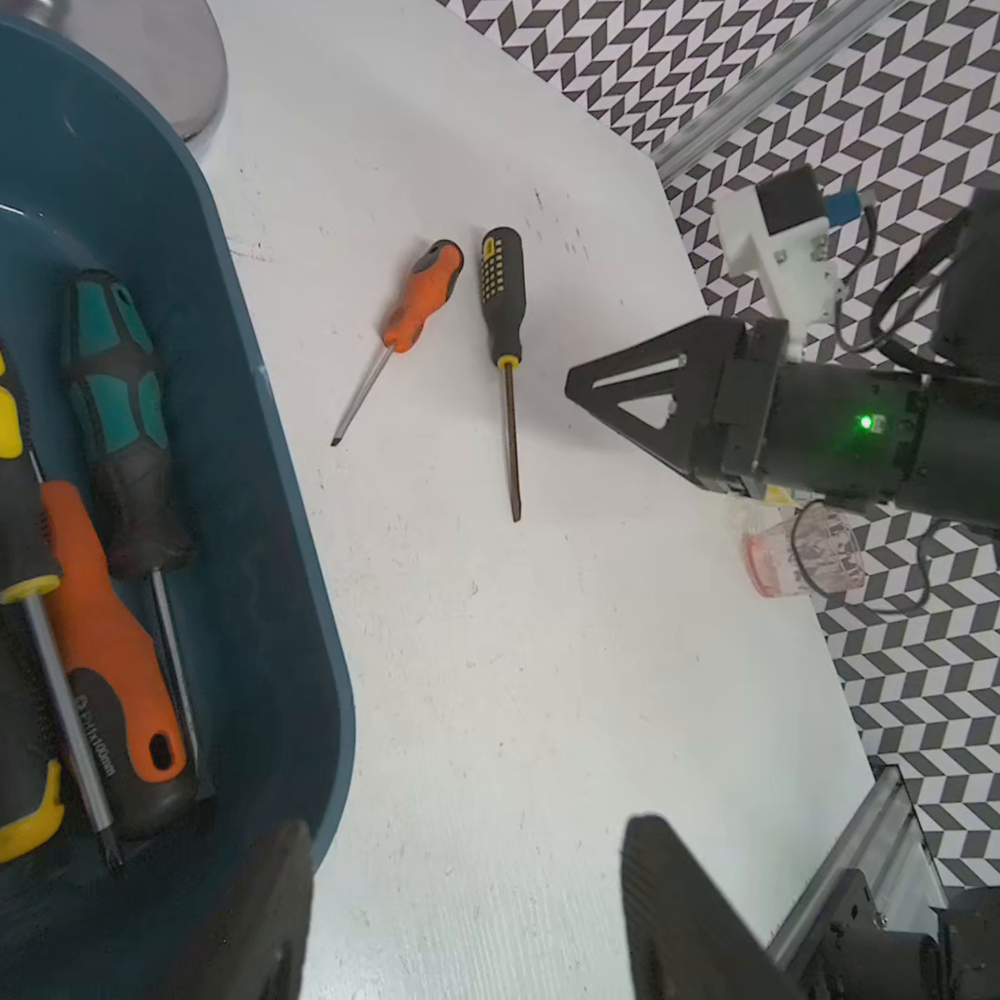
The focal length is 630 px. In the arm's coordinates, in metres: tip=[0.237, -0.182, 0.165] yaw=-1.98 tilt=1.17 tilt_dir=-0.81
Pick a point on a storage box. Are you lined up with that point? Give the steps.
Storage box: at (66, 115)
Where the gripper would land, going straight down: (136, 850)
Error right in the picture ≈ -0.081 m
Error up in the picture ≈ 0.192 m
Picture right, in the arm's axes = (cos(yaw), sin(yaw)) = (cos(-1.98), sin(-1.98)) = (-0.398, -0.917)
Picture up, in the arm's axes = (-sin(yaw), cos(yaw)) = (0.917, -0.398)
Move = error right × picture right + error up × picture up = -0.081 × (-0.398, -0.917) + 0.192 × (0.917, -0.398) = (0.208, -0.002) m
New position = tip + move = (0.237, -0.182) + (0.208, -0.002) = (0.445, -0.184) m
Length of the move = √(0.208² + (-0.002)²) = 0.208 m
Lined up (within 0.02 m)? 0.208 ≥ 0.02, so no
